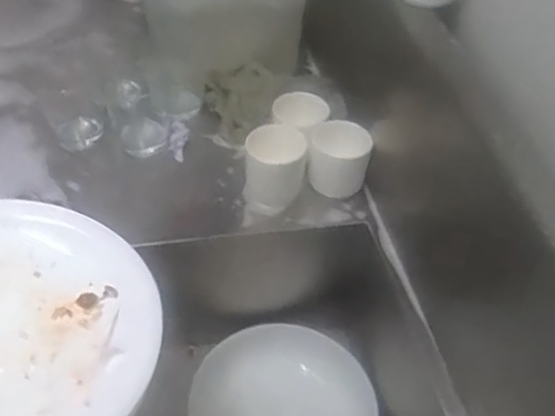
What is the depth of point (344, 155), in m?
0.658
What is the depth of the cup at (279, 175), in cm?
67.6
